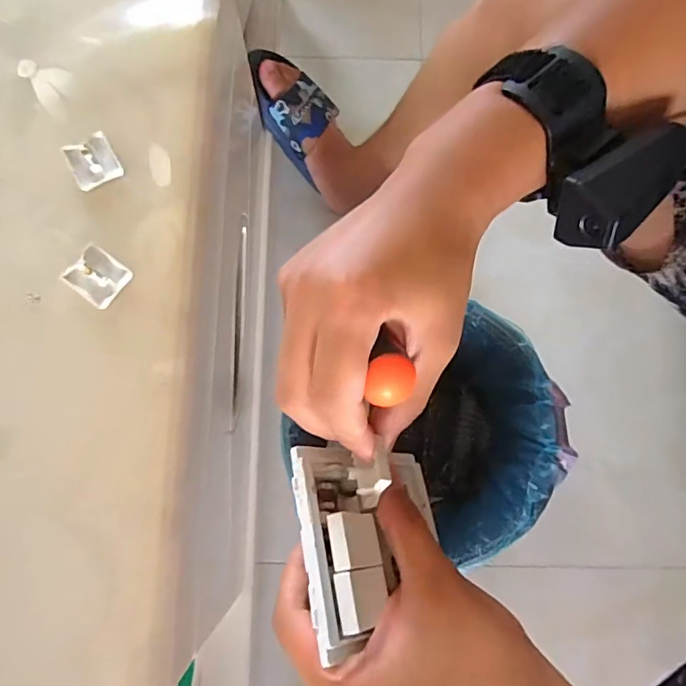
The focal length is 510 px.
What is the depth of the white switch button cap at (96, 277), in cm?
30.9
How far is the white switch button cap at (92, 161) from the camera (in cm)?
32.8
